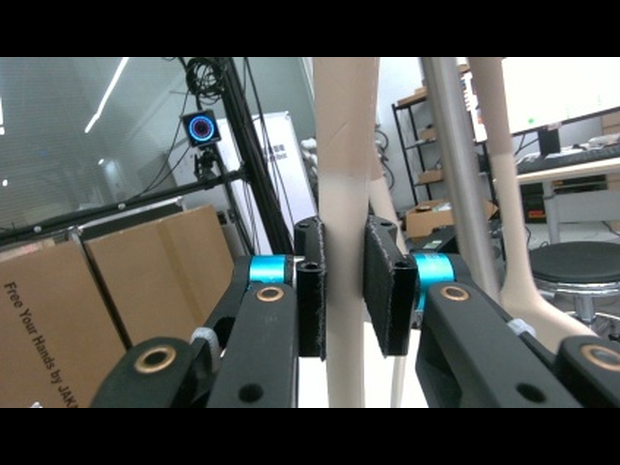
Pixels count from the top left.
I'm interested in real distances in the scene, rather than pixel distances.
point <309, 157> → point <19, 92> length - 2.05 m
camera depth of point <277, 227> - 1.50 m
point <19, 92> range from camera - 2.09 m
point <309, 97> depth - 3.41 m
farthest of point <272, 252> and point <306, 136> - point <306, 136>
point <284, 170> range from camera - 2.40 m
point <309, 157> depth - 2.79 m
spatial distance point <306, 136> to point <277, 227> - 2.08 m
